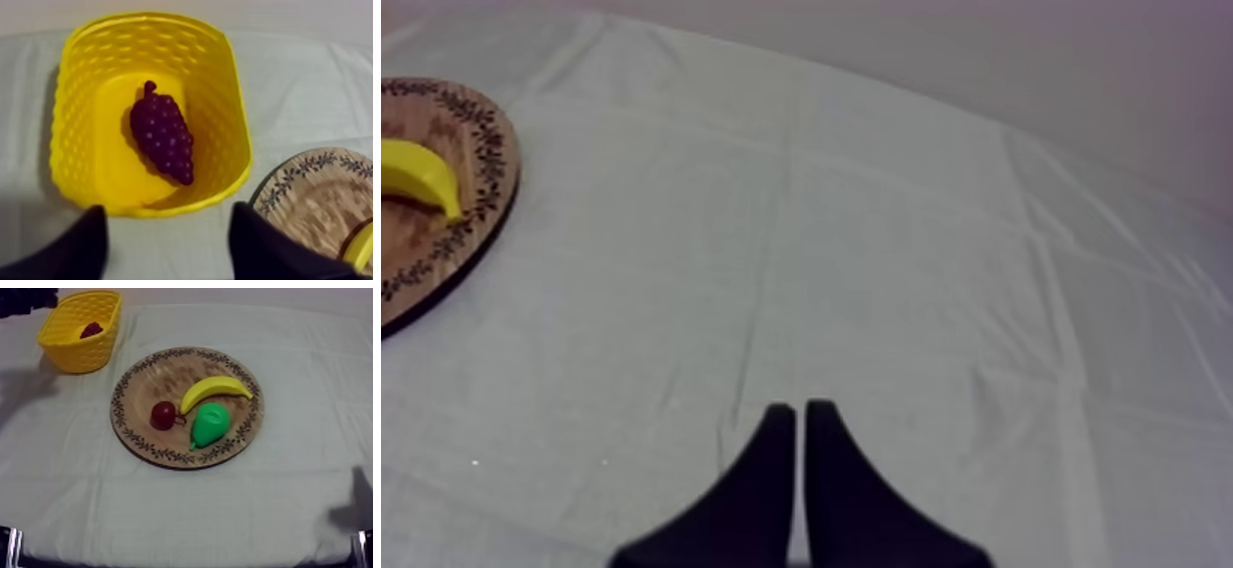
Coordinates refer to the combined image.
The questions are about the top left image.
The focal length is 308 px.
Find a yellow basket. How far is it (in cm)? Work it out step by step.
Position in the image: (73, 143)
Edge pixels: (52, 114), (246, 114)
Apparent size = 246 - 52 = 194 px
Physical size ≈ 19.3 cm
Depth = focal length · physical size / apparent size = 308 · 19.3 / 194 = 30.6 cm
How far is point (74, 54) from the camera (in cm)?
33.6
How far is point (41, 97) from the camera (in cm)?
41.3
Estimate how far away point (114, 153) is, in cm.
39.4
